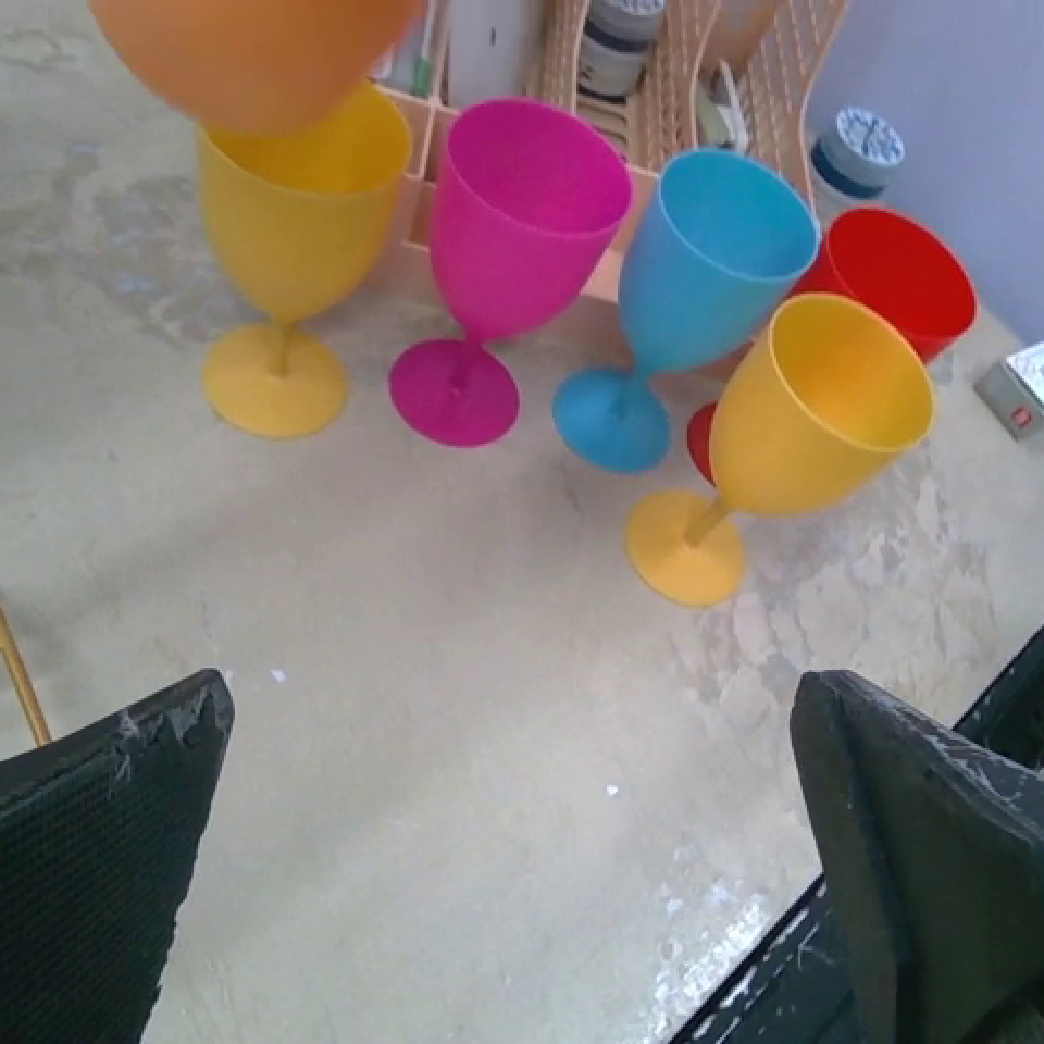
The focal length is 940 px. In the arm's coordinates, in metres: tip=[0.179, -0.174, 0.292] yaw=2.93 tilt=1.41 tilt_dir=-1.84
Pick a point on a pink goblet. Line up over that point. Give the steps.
Pink goblet: pixel (510, 168)
Spot straight below the gripper: (335, 952)
Offset right in the picture ~ 0.020 m
Offset up in the picture ~ 0.314 m
Picture right, in the arm's axes = (cos(yaw), sin(yaw)) = (cos(2.93), sin(2.93)) = (-0.978, 0.210)
Picture up, in the arm's axes = (-sin(yaw), cos(yaw)) = (-0.210, -0.978)
Move = offset right * picture right + offset up * picture up = 0.020 * (-0.978, 0.210) + 0.314 * (-0.210, -0.978) = (-0.085, -0.303) m
Goal = tip + move = (0.179, -0.174) + (-0.085, -0.303) = (0.094, -0.477) m
Length of the move = sqrt((-0.085)**2 + (-0.303)**2) = 0.315 m
Lined up before moving (within 0.02 m)? 0.315 >= 0.02, so no
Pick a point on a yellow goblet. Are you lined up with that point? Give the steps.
Yellow goblet: pixel (825, 353)
Spot straight below the gripper: (335, 952)
Offset right in the picture ~ 0.176 m
Offset up in the picture ~ 0.244 m
Picture right, in the arm's axes = (cos(yaw), sin(yaw)) = (cos(2.93), sin(2.93)) = (-0.978, 0.210)
Picture up, in the arm's axes = (-sin(yaw), cos(yaw)) = (-0.210, -0.978)
Move = offset right * picture right + offset up * picture up = 0.176 * (-0.978, 0.210) + 0.244 * (-0.210, -0.978) = (-0.223, -0.202) m
Goal = tip + move = (0.179, -0.174) + (-0.223, -0.202) = (-0.044, -0.376) m
Length of the move = sqrt((-0.223)**2 + (-0.202)**2) = 0.301 m
Lined up (within 0.02 m)? 0.301 >= 0.02, so no
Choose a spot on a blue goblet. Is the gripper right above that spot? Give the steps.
Blue goblet: pixel (710, 196)
Spot straight below the gripper: (335, 952)
Offset right in the picture ~ 0.121 m
Offset up in the picture ~ 0.329 m
Picture right, in the arm's axes = (cos(yaw), sin(yaw)) = (cos(2.93), sin(2.93)) = (-0.978, 0.210)
Picture up, in the arm's axes = (-sin(yaw), cos(yaw)) = (-0.210, -0.978)
Move = offset right * picture right + offset up * picture up = 0.121 * (-0.978, 0.210) + 0.329 * (-0.210, -0.978) = (-0.187, -0.296) m
Goal = tip + move = (0.179, -0.174) + (-0.187, -0.296) = (-0.008, -0.470) m
Length of the move = sqrt((-0.187)**2 + (-0.296)**2) = 0.350 m
Lined up (within 0.02 m)? 0.350 >= 0.02, so no
